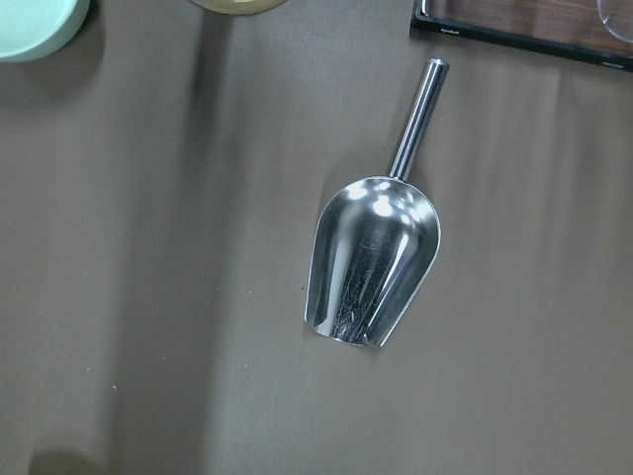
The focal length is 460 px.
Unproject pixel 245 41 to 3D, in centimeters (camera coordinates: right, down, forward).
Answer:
(-6.1, -16.6, 39.0)

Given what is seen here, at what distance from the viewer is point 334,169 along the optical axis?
0.396 metres

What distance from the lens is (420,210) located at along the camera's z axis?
1.163ft

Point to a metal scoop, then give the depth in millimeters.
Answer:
(376, 262), 374 millimeters

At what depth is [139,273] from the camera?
39.1 centimetres

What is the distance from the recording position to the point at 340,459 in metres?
0.403

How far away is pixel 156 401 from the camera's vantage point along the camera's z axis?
0.395 m

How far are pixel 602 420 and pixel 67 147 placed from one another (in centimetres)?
52.9

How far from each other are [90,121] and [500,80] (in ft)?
1.164

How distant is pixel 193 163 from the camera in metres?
0.391

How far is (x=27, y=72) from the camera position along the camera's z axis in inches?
15.05

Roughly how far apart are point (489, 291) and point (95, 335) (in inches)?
13.54

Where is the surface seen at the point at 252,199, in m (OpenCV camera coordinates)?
(-0.056, -0.032, 0.394)

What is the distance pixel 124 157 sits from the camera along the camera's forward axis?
388 millimetres

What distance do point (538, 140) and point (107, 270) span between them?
39.1 centimetres
